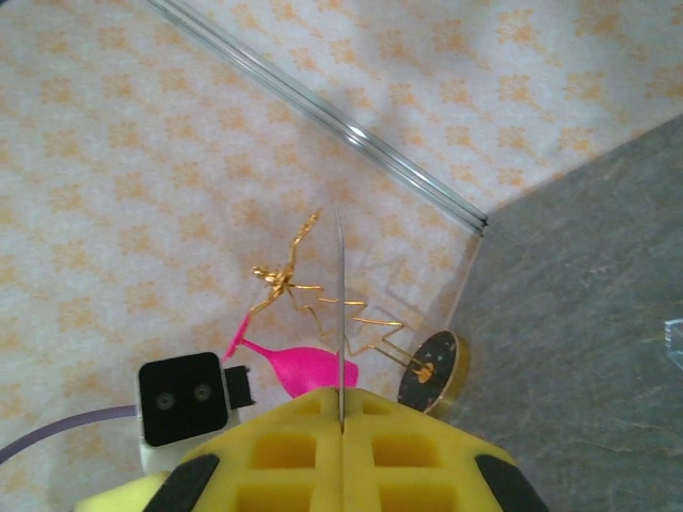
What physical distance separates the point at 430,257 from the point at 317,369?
15.64 inches

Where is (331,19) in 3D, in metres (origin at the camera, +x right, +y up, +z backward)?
(-0.023, 0.372, -0.661)

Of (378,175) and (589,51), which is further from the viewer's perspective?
(378,175)

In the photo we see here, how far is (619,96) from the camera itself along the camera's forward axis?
54.3 cm

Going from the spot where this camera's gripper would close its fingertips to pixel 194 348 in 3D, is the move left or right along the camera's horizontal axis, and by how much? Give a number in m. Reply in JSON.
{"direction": "left", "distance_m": 0.244}

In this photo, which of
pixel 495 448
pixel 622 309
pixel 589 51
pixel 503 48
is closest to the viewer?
pixel 495 448

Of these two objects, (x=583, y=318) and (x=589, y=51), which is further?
(x=589, y=51)

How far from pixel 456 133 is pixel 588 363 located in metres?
0.456

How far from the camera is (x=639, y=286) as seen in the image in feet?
1.371

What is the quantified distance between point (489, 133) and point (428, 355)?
0.386m

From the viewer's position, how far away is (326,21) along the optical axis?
2.199ft

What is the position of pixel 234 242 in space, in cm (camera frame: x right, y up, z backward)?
(-19.6, 1.7, -73.3)

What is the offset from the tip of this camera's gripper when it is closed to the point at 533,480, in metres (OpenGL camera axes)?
(0.181, -0.186, -0.307)

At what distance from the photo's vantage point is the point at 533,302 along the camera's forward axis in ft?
1.826

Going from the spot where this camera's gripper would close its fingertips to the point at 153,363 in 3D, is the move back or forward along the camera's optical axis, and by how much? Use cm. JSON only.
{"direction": "forward", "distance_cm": 28.9}

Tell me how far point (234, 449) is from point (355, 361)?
0.710m

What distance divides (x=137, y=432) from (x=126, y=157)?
1.459ft

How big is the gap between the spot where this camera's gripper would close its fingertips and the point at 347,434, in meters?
0.024

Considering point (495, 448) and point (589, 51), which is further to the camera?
point (589, 51)

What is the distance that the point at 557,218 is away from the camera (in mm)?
618

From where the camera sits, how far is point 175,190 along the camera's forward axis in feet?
2.370

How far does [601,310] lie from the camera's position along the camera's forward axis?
1.458 feet

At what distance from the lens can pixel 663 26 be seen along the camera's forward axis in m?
0.458

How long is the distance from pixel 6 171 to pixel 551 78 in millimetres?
823

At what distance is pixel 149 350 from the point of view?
0.649 m

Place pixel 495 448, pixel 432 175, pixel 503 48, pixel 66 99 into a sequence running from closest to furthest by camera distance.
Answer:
pixel 495 448 < pixel 503 48 < pixel 66 99 < pixel 432 175

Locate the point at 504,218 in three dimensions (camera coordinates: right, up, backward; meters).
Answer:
(0.294, 0.064, -0.772)
